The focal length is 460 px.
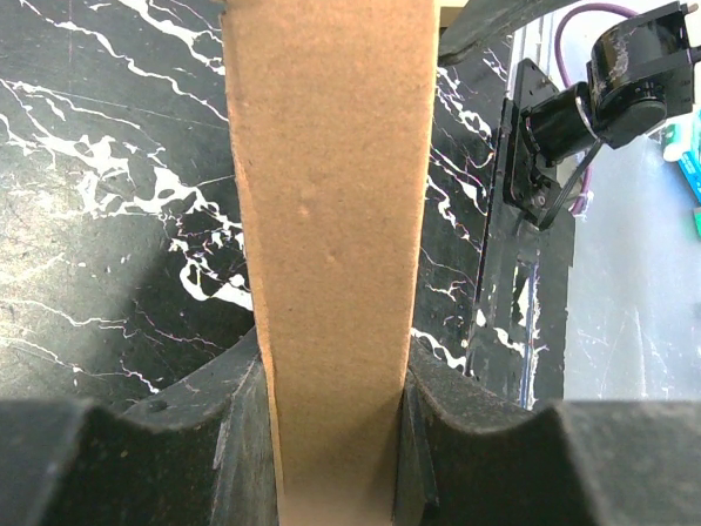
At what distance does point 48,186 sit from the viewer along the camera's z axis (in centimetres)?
20.9

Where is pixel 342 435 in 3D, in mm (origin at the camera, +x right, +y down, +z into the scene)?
(-2, 39, 105)

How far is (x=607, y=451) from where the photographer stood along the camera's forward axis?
0.032m

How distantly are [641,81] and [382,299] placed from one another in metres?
0.391

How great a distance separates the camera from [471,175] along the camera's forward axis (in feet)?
1.349

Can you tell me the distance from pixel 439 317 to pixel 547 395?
0.140m

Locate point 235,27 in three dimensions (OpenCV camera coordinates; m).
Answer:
(-0.017, -0.034, 0.066)

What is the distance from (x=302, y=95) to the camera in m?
0.070

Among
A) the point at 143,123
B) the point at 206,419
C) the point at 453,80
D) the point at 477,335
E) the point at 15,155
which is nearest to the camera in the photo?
the point at 206,419

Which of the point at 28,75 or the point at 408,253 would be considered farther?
the point at 28,75

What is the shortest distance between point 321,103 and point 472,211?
346 millimetres

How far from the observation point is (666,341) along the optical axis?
578mm

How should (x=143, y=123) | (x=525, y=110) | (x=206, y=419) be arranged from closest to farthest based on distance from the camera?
(x=206, y=419), (x=143, y=123), (x=525, y=110)

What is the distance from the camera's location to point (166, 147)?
0.812ft

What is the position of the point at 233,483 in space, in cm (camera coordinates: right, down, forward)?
(-2.0, 3.7, 7.6)

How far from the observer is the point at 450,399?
0.080 metres

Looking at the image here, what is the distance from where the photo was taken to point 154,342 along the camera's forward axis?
0.219 metres

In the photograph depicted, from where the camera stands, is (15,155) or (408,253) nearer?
(408,253)

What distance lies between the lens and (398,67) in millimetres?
68

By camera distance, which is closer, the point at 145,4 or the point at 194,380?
the point at 194,380

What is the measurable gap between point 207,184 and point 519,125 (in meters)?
0.345

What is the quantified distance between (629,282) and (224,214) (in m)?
0.504
